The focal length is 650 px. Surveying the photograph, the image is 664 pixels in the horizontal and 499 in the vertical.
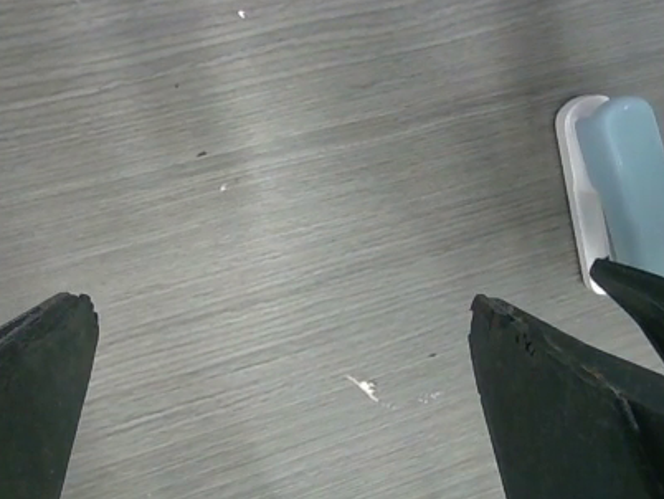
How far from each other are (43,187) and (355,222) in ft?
0.45

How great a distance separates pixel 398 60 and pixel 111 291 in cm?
16.2

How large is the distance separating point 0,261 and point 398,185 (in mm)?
177

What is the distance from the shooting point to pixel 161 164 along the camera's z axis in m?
0.27

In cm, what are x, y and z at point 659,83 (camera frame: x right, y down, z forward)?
(16.7, -8.5, 33.6)

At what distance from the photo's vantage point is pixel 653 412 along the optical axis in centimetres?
8.1

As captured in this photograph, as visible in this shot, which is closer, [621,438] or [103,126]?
[621,438]

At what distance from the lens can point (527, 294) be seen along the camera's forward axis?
0.35 meters

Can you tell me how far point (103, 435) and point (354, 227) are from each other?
150 millimetres

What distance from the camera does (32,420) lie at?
0.11 meters

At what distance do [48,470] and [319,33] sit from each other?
8.27 inches

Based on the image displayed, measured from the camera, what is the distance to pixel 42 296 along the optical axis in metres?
0.27

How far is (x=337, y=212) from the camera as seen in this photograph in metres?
0.30

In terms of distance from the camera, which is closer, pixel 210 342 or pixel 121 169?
pixel 121 169

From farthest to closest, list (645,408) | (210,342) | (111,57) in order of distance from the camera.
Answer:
(210,342)
(111,57)
(645,408)

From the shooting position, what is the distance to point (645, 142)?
293mm

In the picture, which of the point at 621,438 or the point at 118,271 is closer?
the point at 621,438

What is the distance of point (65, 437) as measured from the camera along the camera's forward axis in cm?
12.7

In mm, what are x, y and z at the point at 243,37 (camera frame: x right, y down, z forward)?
(-37, -88, 264)

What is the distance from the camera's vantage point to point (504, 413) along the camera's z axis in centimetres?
12.8

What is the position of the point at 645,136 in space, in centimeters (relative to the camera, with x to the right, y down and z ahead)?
(13.8, -5.0, 29.3)

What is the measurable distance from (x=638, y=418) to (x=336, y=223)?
0.22 m

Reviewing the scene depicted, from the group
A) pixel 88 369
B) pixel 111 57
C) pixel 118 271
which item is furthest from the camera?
pixel 118 271
